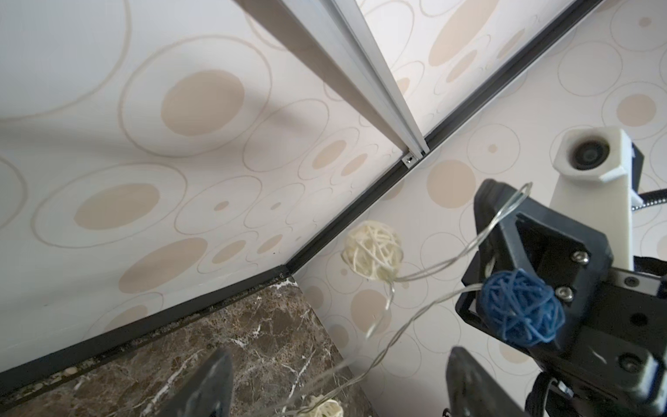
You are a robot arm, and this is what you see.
Q1. From the camera, how far is pixel 450,5? Reply in plain English.
A1. 28.7 cm.

Q2. If you measured from the camera, would pixel 143,246 or pixel 513,149 be closer? Reply in plain English.
A2. Pixel 143,246.

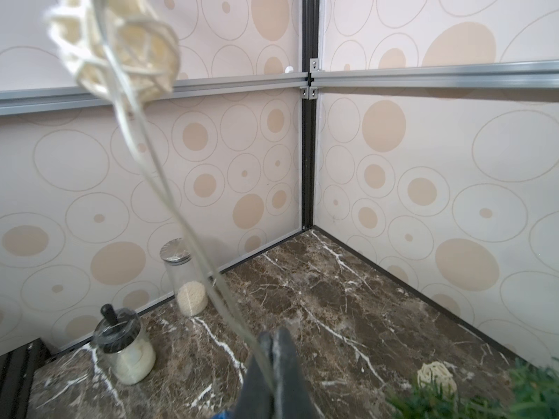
Q3. From the camera, how far is pixel 347,91? Reply in plain English.
A3. 57.7 cm.

Q4. If you measured from the camera, would pixel 0,103 or pixel 65,152 be closer? Reply in plain English.
A4. Pixel 0,103.

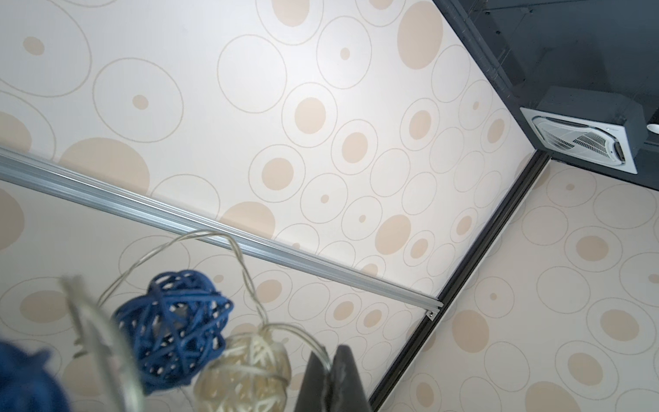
Q5. From the camera, how far is pixel 295,257? Reply in plain English.
A5. 57.9 cm.

Q6. If you measured from the camera, would pixel 391,289 or pixel 241,23 be closer? Reply in plain English.
A6. Pixel 241,23.

